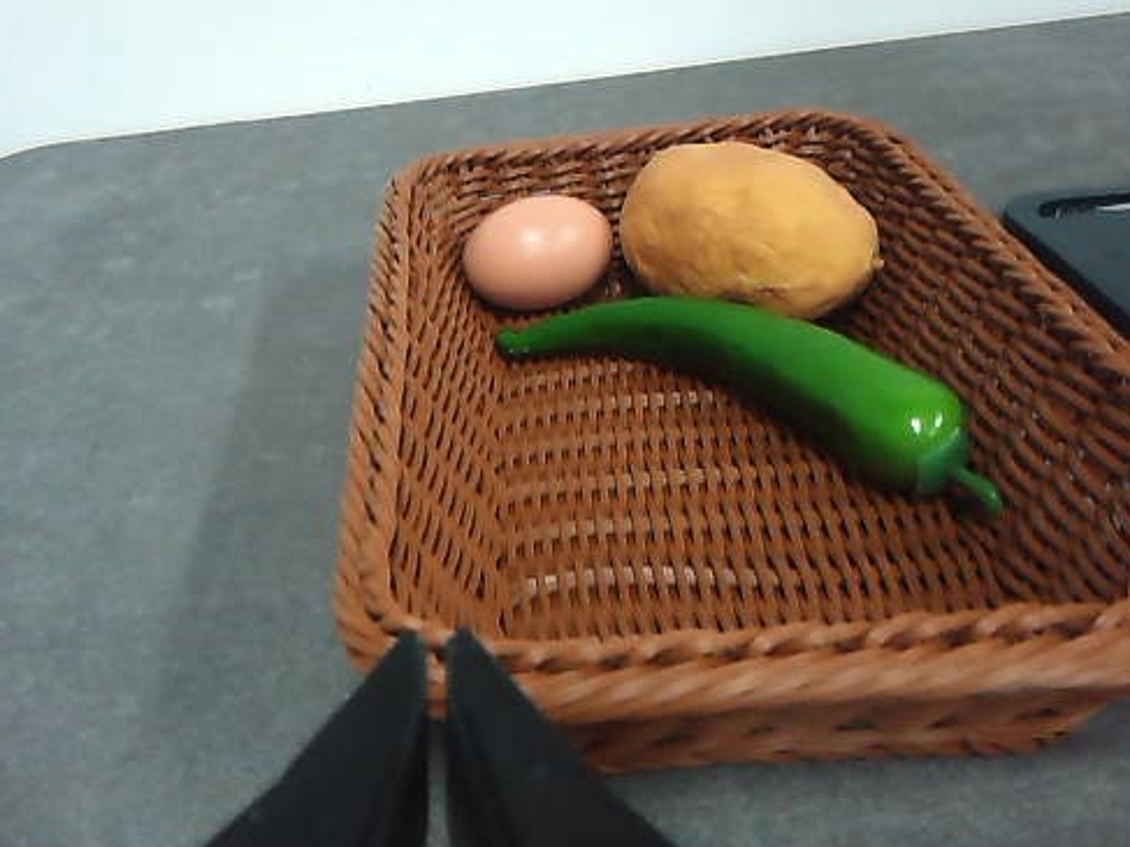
Direction in the image for moving the brown wicker basket at (444, 525) to the pale pink egg-like fruit at (537, 251)? Answer up or down.
up
Looking from the green pepper at (769, 377) in the image, is the brown wicker basket at (444, 525) up or down?
down
The green pepper at (769, 377) is fixed in place; which horizontal direction should the pale pink egg-like fruit at (537, 251) be shifted to reach it?
right
If the brown wicker basket at (444, 525) stays put, which way does the green pepper at (769, 377) go to reach it, right or left?
left
